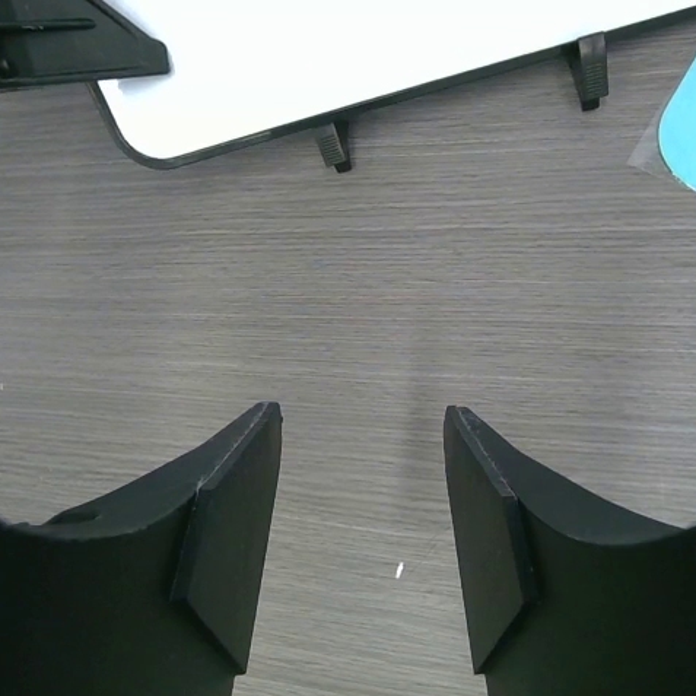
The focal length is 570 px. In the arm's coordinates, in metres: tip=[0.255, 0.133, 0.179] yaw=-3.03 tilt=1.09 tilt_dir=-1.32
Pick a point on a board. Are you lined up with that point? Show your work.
Board: at (383, 59)
Going straight down, the gripper lands at: (440, 442)
Offset right in the picture ≈ -0.021 m
Offset up in the picture ≈ 0.198 m
Picture right, in the arm's axes = (cos(yaw), sin(yaw)) = (cos(-3.03), sin(-3.03)) = (-0.994, -0.111)
Picture up, in the arm's axes = (-sin(yaw), cos(yaw)) = (0.111, -0.994)
Move = offset right × picture right + offset up × picture up = -0.021 × (-0.994, -0.111) + 0.198 × (0.111, -0.994) = (0.043, -0.194) m
Target = tip + move = (0.255, 0.133) + (0.043, -0.194) = (0.298, -0.061) m
Length of the move = √(0.043² + (-0.194)²) = 0.199 m
Lined up (within 0.02 m)? 0.199 ≥ 0.02, so no
